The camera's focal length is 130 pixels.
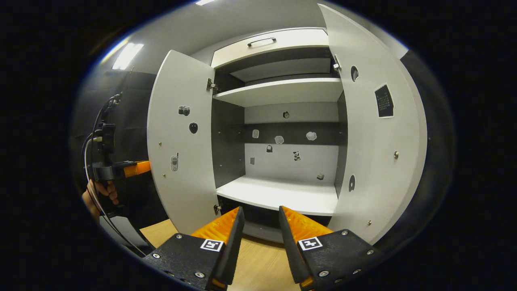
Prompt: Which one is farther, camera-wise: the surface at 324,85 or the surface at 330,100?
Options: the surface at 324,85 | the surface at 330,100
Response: the surface at 330,100

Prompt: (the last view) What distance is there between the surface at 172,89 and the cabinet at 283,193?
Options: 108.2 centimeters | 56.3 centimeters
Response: 56.3 centimeters

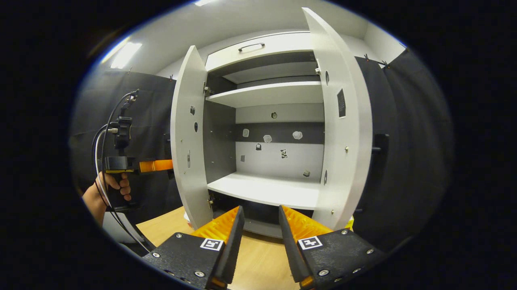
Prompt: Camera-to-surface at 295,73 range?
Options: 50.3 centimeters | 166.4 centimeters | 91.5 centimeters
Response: 50.3 centimeters

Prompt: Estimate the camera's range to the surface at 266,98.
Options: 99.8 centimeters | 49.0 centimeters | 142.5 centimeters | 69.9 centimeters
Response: 49.0 centimeters

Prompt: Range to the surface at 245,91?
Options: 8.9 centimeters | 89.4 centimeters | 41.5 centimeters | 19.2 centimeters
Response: 41.5 centimeters

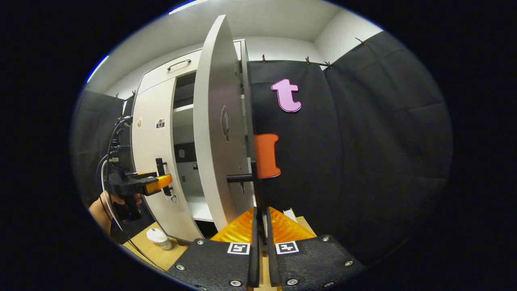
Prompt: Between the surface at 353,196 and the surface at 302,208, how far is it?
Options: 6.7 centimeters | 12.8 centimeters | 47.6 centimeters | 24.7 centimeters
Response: 24.7 centimeters

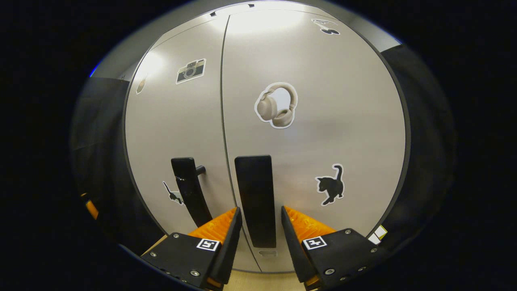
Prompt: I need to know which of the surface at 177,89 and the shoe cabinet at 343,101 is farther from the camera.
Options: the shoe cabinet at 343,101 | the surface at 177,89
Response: the surface at 177,89

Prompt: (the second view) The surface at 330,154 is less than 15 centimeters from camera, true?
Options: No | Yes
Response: No

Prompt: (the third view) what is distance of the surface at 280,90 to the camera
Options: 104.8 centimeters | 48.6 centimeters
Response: 48.6 centimeters

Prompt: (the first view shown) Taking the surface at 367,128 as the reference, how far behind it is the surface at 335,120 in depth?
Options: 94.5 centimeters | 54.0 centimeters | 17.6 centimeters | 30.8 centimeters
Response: 30.8 centimeters

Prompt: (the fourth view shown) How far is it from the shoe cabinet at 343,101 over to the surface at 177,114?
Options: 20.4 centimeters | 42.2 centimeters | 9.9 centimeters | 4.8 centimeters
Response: 20.4 centimeters

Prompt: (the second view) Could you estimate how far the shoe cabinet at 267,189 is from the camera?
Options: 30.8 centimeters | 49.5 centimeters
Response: 49.5 centimeters

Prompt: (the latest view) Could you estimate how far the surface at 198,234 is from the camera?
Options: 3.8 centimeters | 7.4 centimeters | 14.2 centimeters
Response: 7.4 centimeters

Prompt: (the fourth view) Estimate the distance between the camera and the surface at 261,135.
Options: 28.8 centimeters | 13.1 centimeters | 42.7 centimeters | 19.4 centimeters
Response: 13.1 centimeters

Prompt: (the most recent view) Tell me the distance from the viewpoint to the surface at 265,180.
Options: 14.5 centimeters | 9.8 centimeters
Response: 9.8 centimeters

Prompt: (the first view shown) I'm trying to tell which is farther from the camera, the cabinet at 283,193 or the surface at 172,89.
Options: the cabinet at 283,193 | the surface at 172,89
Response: the cabinet at 283,193

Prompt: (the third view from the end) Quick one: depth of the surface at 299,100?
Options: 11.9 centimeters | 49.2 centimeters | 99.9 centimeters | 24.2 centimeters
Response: 49.2 centimeters

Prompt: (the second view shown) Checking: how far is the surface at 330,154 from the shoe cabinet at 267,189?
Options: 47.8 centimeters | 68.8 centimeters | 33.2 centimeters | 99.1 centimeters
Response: 33.2 centimeters

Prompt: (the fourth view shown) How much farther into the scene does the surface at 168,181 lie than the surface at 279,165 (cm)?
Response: 2.6 centimeters

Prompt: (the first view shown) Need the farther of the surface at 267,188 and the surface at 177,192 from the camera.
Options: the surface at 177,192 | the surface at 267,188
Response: the surface at 267,188

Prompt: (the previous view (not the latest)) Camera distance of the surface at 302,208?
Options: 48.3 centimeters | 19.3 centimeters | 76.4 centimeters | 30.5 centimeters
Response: 48.3 centimeters

